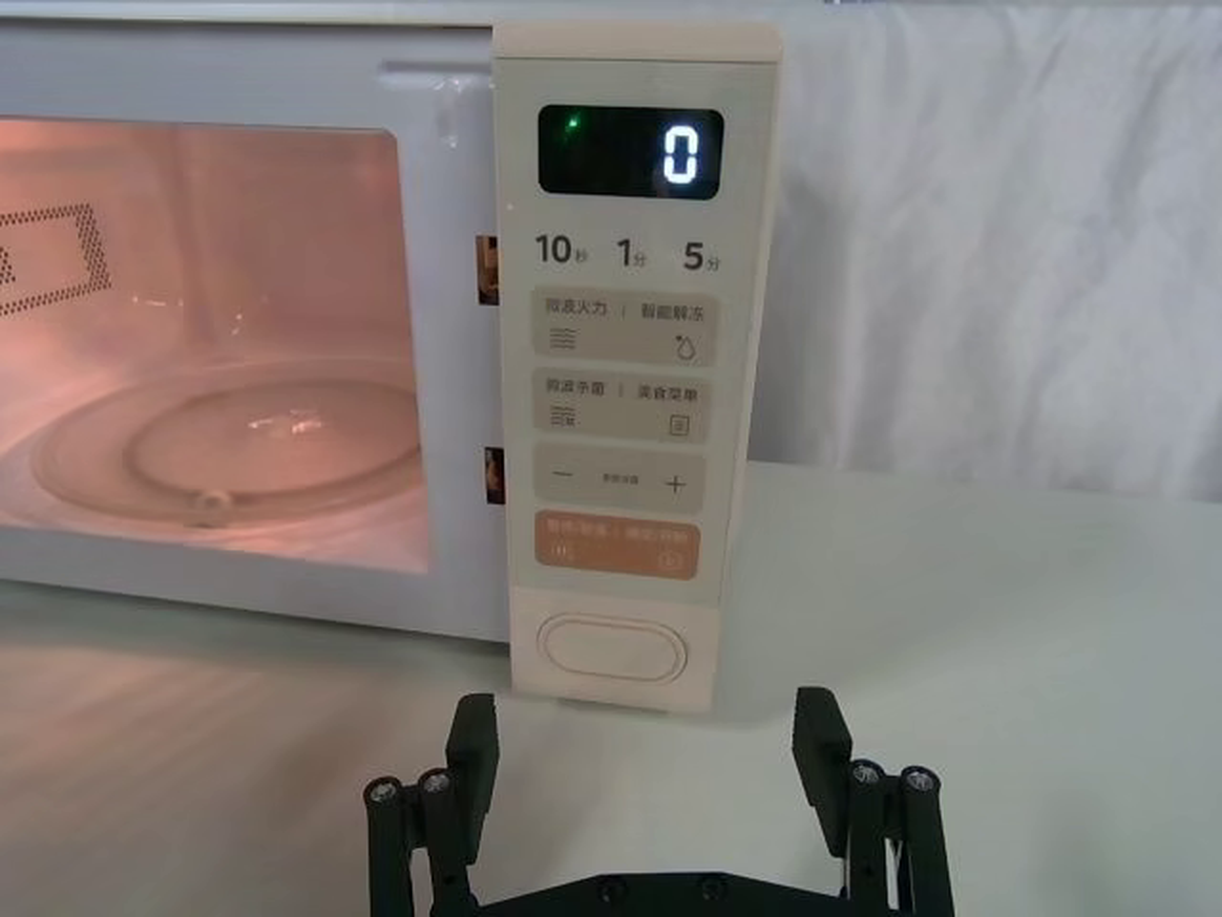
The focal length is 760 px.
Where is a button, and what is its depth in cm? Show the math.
Location: (583, 644)
Edges: (538, 639), (686, 656)
Apparent size = sqrt((686 - 538)^2 + (656 - 639)^2) = 149 px
Actual size: about 5.7 cm
Distance from the camera = focal length * actual size / apparent size = 760 * 5.7 / 149 = 29.1 cm
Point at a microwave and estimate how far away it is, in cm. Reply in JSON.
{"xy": [379, 310], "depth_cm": 57.1}
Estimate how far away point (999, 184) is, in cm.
52.3
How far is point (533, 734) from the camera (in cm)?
30.1
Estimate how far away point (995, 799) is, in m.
0.282
